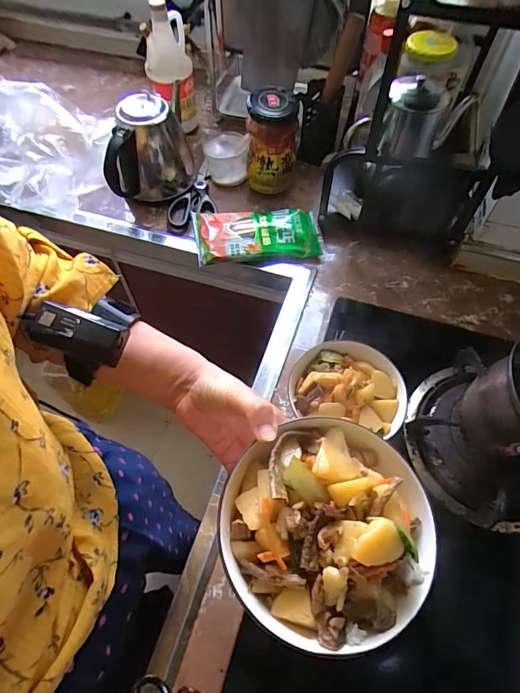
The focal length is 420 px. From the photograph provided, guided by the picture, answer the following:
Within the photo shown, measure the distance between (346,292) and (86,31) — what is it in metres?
0.931

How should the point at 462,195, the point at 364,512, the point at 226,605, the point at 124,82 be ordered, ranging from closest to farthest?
the point at 364,512 → the point at 226,605 → the point at 462,195 → the point at 124,82

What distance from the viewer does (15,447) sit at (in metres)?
0.241

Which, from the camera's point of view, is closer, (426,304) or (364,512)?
(364,512)

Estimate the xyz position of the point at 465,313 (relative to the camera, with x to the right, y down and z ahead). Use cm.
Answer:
(31.9, -5.1, 64.6)

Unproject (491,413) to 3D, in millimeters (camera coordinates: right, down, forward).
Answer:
(238, 68, 428)

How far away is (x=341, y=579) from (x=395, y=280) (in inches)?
20.10

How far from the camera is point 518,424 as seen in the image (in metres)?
0.408

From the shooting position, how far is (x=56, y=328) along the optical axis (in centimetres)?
31.5

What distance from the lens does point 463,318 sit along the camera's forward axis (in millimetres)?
639

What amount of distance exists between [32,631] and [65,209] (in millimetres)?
650

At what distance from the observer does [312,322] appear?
639 mm

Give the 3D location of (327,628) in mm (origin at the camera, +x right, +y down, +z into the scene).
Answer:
(43, 178, 264)

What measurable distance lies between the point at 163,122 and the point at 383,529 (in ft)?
2.277

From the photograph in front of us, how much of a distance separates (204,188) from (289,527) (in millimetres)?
646

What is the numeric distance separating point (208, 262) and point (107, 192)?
256 mm

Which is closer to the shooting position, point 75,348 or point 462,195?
point 75,348

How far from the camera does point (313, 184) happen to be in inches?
29.81

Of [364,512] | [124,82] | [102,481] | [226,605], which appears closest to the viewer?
[364,512]

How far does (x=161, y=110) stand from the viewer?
0.684 meters

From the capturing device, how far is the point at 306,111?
0.752 meters

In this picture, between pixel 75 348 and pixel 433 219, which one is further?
pixel 433 219

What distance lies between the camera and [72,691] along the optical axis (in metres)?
0.335
